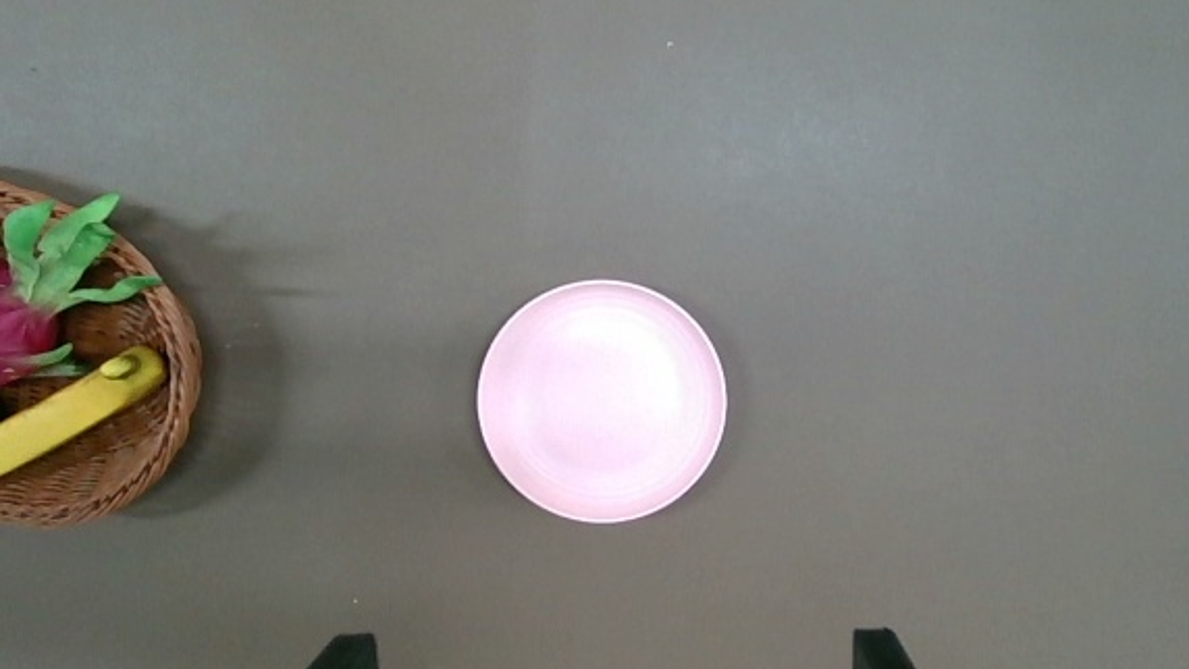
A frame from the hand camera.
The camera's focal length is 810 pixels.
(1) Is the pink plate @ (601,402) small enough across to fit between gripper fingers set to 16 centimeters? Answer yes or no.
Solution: no
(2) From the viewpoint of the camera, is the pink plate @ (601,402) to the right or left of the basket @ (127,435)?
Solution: right
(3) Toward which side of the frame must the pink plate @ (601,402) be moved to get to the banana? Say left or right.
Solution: left
